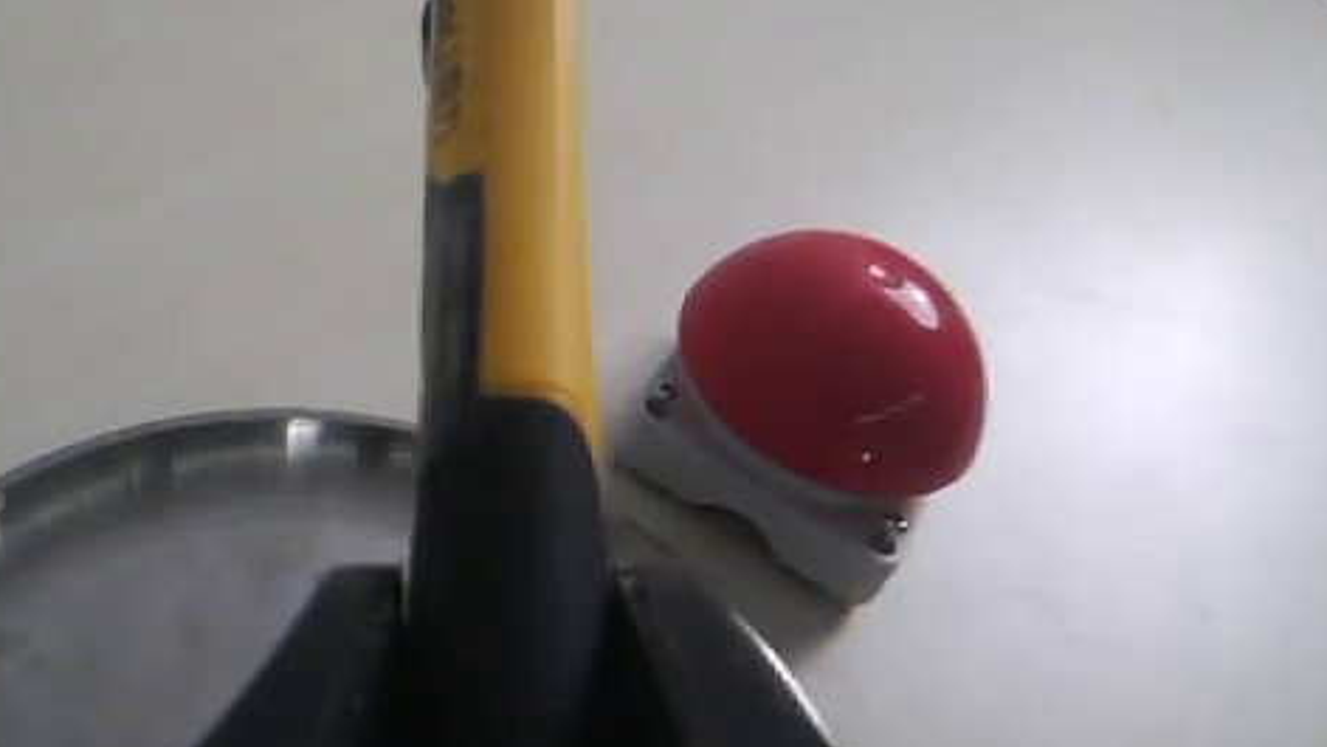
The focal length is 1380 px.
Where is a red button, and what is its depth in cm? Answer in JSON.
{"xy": [835, 356], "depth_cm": 37.1}
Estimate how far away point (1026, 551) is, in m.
0.428
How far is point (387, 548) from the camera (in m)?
0.366
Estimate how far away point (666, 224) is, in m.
0.488
